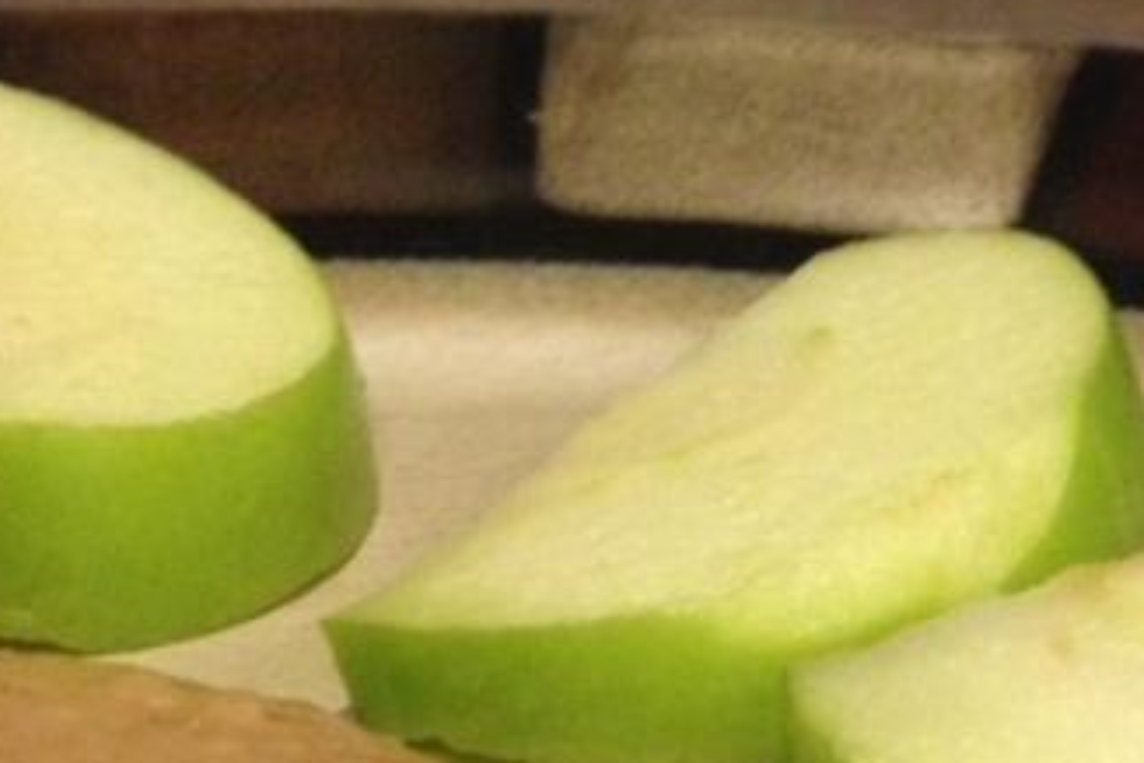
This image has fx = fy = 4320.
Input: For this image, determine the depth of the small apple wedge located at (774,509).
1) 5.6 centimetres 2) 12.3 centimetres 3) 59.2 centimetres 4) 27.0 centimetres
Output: 4
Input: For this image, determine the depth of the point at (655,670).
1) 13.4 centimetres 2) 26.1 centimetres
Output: 2
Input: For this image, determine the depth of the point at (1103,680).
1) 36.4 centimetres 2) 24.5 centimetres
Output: 2
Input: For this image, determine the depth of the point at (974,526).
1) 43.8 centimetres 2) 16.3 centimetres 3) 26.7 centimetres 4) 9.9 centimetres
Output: 3
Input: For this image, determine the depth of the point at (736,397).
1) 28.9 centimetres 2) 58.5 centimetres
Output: 1
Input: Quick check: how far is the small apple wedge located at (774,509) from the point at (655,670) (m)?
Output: 0.016 metres
